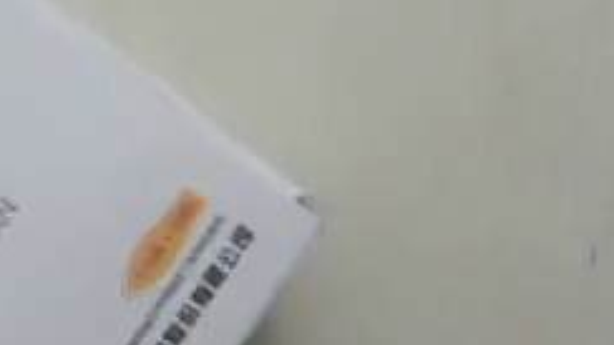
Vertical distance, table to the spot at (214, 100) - 0.0 inches
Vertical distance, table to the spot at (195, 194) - 1.2 inches
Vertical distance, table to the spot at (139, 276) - 1.2 inches
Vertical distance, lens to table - 7.2 inches
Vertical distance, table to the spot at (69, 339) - 1.2 inches
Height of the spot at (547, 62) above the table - 0.0 inches
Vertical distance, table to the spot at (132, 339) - 1.2 inches
